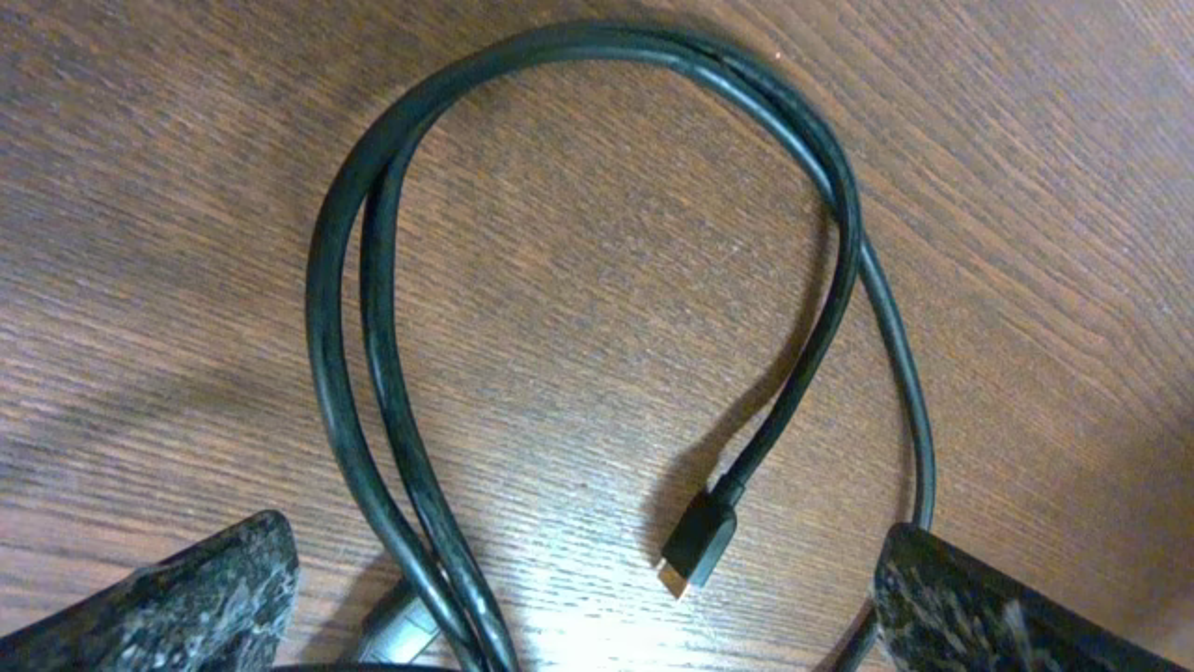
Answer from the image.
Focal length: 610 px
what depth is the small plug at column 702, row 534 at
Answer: 16.4 centimeters.
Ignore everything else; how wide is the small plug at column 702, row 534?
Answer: Looks like 1.4 centimeters.
